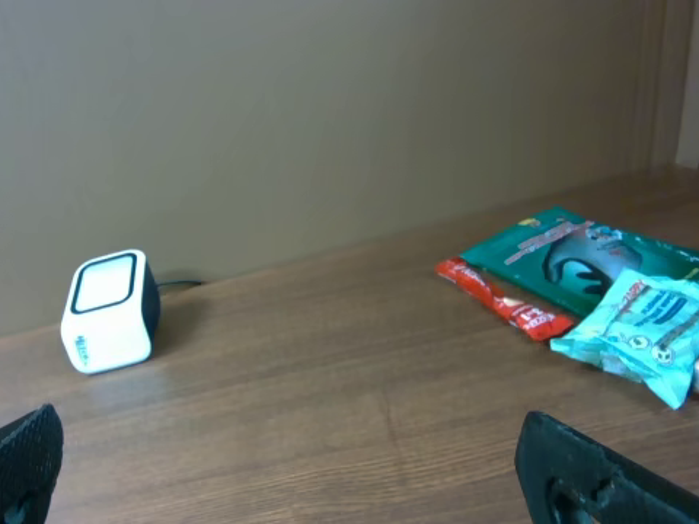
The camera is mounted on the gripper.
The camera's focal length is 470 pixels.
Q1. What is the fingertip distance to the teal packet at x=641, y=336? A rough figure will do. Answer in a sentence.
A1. Right now, the teal packet at x=641, y=336 is 320 mm from the gripper tips.

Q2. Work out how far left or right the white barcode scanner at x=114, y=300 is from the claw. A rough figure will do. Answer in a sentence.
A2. Relative to the jaws, the side-to-side position of the white barcode scanner at x=114, y=300 is 189 mm left.

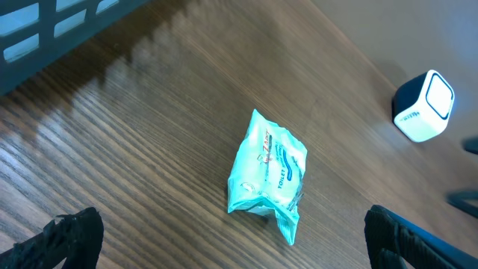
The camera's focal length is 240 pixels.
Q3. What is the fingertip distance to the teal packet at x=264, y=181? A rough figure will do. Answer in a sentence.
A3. Right now, the teal packet at x=264, y=181 is 118 mm from the gripper tips.

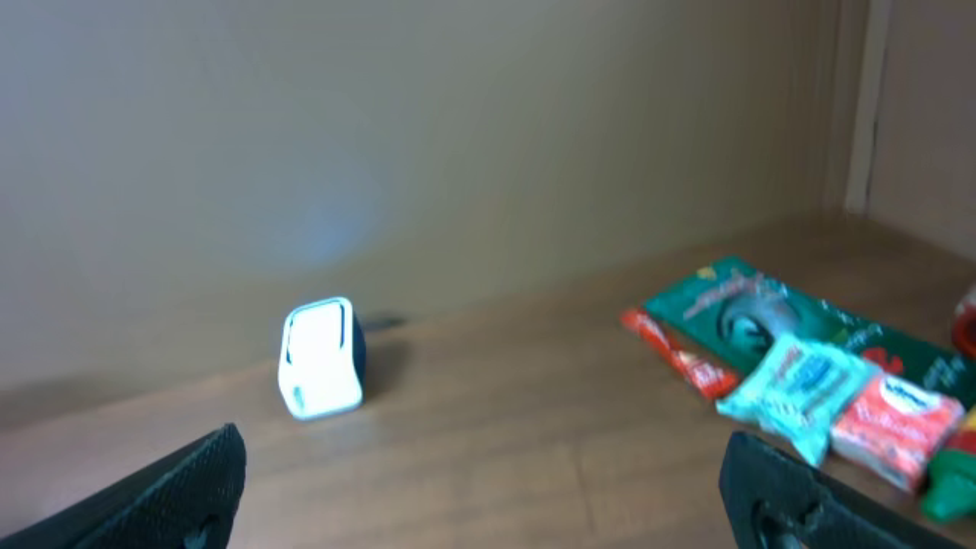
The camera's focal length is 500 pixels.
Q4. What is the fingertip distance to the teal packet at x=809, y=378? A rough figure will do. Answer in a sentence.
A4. Right now, the teal packet at x=809, y=378 is 428 mm from the gripper tips.

